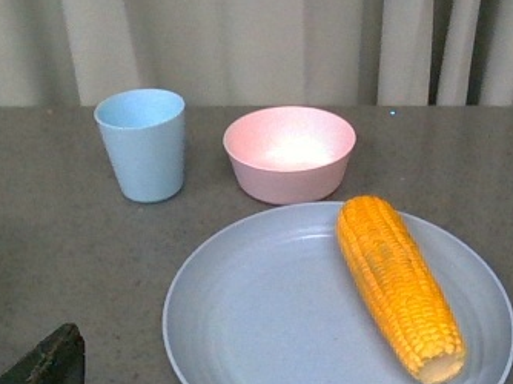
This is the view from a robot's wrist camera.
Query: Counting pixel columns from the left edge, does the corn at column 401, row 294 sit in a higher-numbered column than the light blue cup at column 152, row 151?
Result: Yes.
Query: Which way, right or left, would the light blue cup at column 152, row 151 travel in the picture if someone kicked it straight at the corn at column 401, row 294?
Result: Right.
